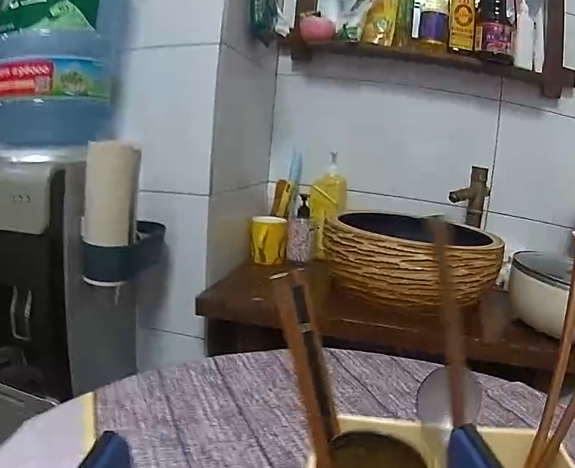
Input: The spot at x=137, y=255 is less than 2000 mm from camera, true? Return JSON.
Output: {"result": true}
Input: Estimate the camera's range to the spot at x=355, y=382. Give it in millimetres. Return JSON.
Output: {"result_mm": 573}
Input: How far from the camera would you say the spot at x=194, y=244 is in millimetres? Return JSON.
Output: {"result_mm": 912}
